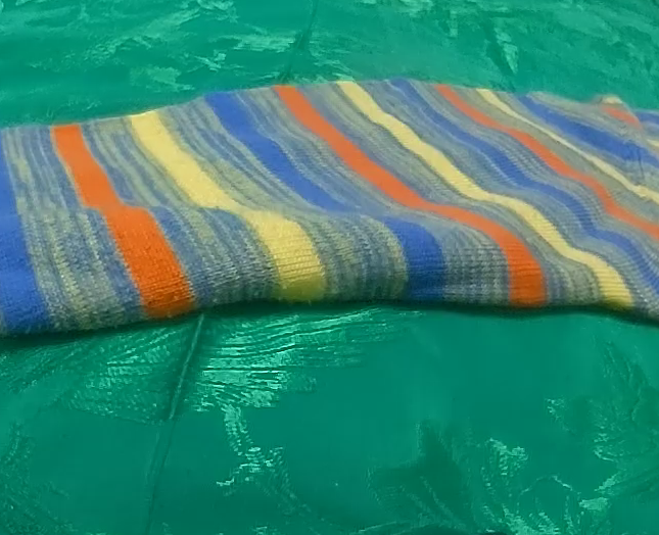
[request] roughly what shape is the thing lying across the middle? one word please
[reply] rectangular
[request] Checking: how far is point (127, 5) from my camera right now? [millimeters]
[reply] I'd estimate 303 mm.
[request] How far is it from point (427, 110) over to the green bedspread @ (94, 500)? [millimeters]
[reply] 186 mm
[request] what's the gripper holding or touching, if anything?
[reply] no gripper is visible here, so i can't see it holding or touching anything.
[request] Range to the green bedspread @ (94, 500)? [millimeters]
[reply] 95 mm.
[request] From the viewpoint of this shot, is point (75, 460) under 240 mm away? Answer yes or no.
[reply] Yes.
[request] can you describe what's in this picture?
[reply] a knitted item with blue, orange, yellow and greyish stripes is lying across a shiny green fabric. the fabric has a woven pattern and a few seams or creases, and the knitted piece runs off the sides of the view.
